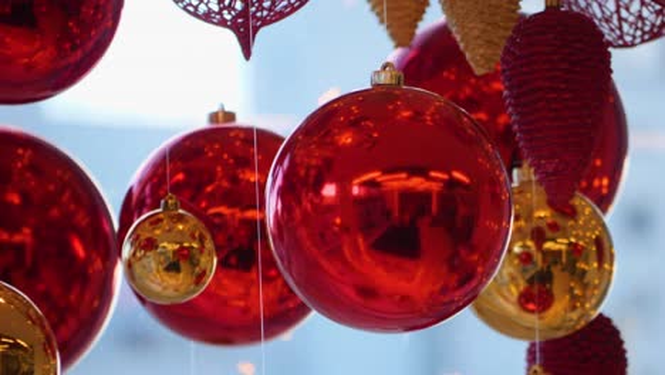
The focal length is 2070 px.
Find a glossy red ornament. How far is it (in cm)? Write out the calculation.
Pixel: (388, 209)
Opposite edges: (377, 328), (399, 87)
Size in the image = √((399 - 377)² + (328 - 87)²) = 242 px
Physical size ≈ 13.4 cm
Depth = focal length × physical size / size in the image = 2070 × 13.4 / 242 = 114.6 cm
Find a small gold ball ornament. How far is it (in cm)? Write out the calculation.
Pixel: (549, 267)
Opposite edges: (526, 338), (577, 193)
Size in the image = √((577 - 526)² + (338 - 193)²) = 154 px
Physical size ≈ 11.2 cm
Depth = focal length × physical size / size in the image = 2070 × 11.2 / 154 = 150.5 cm
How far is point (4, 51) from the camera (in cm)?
127.4
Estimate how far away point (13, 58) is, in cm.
127.7
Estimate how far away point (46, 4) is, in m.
1.278
